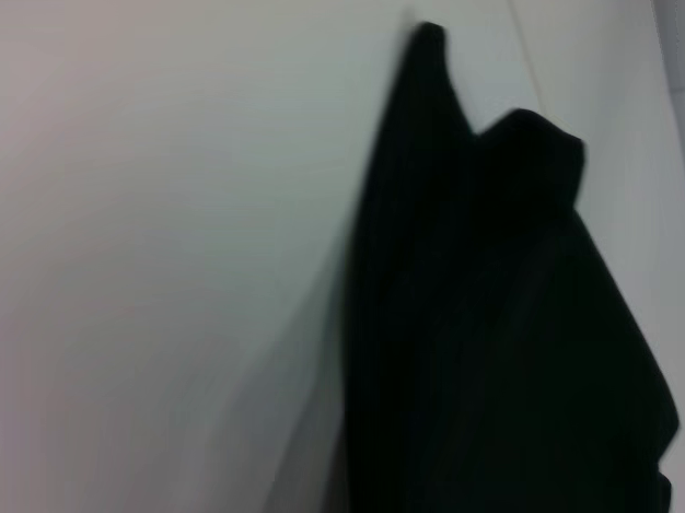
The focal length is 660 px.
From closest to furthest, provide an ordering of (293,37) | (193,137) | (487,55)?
(193,137) < (293,37) < (487,55)

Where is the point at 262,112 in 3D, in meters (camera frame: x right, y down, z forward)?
(-0.022, -0.040, 0.184)

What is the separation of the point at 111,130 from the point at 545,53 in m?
0.366

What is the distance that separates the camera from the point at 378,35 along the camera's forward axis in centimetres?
24.7

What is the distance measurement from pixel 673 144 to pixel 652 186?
245 millimetres

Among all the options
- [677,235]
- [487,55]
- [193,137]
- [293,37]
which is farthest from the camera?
[677,235]

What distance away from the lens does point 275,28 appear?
19.2 centimetres

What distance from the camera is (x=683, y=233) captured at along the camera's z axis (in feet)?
3.147

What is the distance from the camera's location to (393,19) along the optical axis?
0.259m

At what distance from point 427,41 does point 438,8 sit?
0.93 inches

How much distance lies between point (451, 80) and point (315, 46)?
108 mm

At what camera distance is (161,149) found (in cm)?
15.2

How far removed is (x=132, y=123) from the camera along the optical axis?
146mm

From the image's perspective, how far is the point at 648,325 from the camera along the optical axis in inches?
25.71

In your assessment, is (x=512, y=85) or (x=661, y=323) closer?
(x=512, y=85)

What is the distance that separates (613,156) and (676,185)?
0.434 m

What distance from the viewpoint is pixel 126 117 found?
0.474ft

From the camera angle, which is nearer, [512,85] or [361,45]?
[361,45]

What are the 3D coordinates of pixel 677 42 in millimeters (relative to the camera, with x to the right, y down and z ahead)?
(471, -302, 950)

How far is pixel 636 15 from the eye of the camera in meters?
0.797

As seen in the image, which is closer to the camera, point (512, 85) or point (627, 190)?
point (512, 85)

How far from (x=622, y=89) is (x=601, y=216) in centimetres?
20.8

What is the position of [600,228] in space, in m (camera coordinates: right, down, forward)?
(0.200, -0.022, 0.524)
